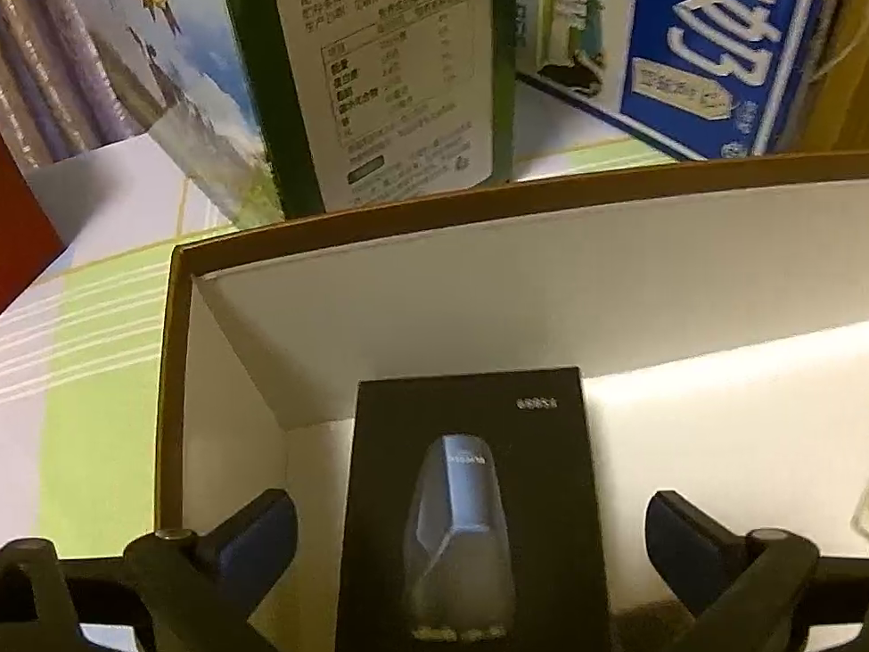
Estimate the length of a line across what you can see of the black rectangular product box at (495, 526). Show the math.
Real span ≈ 7.7 cm
Endpoints: (345, 530), (598, 524)
Span in pixels = √((598 − 345)² + (530 − 524)²) = 253 px
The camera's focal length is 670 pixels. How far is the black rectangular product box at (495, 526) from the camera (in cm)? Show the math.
Distance from the camera = focal length × real span / span in pixels = 670 × 7.7 / 253 = 20.4 cm
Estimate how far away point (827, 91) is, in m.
0.555
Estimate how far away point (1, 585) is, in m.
0.071
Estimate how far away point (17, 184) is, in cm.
28.5
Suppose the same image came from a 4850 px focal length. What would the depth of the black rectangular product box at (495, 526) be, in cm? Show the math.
Distance from the camera = focal length × real span / span in pixels = 4850 × 7.7 / 253 = 147.6 cm
